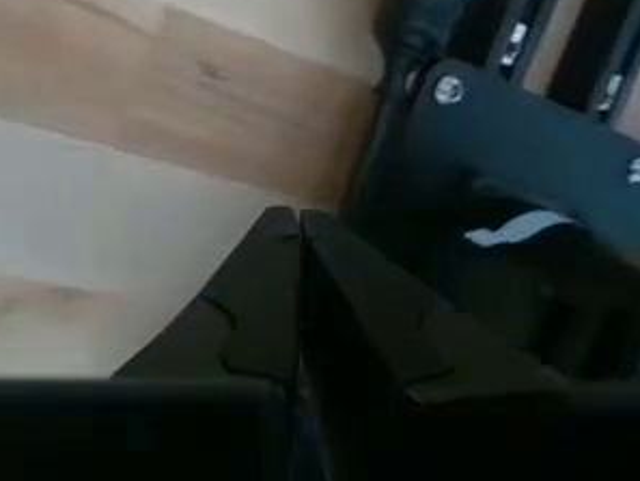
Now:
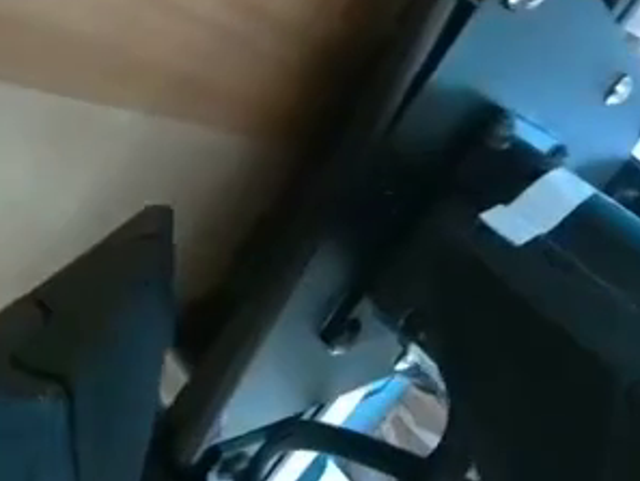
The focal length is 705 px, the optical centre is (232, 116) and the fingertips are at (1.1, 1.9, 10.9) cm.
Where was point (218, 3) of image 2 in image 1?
[278, 122]
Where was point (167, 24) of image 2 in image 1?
[247, 132]
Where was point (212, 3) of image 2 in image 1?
[274, 122]
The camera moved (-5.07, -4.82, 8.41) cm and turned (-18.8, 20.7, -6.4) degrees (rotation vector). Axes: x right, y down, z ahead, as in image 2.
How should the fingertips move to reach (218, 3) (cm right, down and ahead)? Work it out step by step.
Match in image 1: (278, 122)
Lens distortion: small
Without the rotation = (278, 122) rotated by (18.8, -20.7, 6.4) degrees = (23, -134)
Parallax in x = 23 - 218 = -195 px
Pixels from centre = 23 - 232 = -209 px
Depth = (focal length × move right - pixels from centre × move ahead) / parallax = (705 × (-5.07) - (-209) × 8.41) / (-195) = (-3574.35 - (-1757.69)) / (-195) = -1816.66 / (-195) = 9.3 cm
Right of the camera = (x - centre x) × depth / focal length = (218 - 232) × 9.3 / 705 = -0.2 cm
Down from the camera = (y - centre y) × depth / focal length = (3 - 116) × 9.3 / 705 = -1.5 cm
Offset = (right, down, depth) - fingertips = (-0.2, -1.5, 9.3) - (1.1, 1.9, 10.9) = (-1.3, -3.4, -1.6) cm
Between the fingers? no
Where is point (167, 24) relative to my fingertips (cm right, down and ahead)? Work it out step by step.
Match in image 1: (247, 132)
Lens distortion: small
Without the rotation = (247, 132) rotated by (18.8, -20.7, 6.4) degrees = (-13, -129)
Parallax in x = -13 - 167 = -180 px
Pixels from centre = -13 - 232 = -245 px
Depth = (focal length × move right - pixels from centre × move ahead) / parallax = (705 × (-5.07) - (-245) × 8.41) / (-180) = (-3574.35 - (-2060.45)) / (-180) = -1513.9 / (-180) = 8.4 cm
Right of the camera = (x - centre x) × depth / focal length = (167 - 232) × 8.4 / 705 = -0.8 cm
Down from the camera = (y - centre y) × depth / focal length = (24 - 116) × 8.4 / 705 = -1.1 cm
Offset = (right, down, depth) - fingertips = (-0.8, -1.1, 8.4) - (1.1, 1.9, 10.9) = (-1.9, -3.0, -2.5) cm
Between the fingers? no
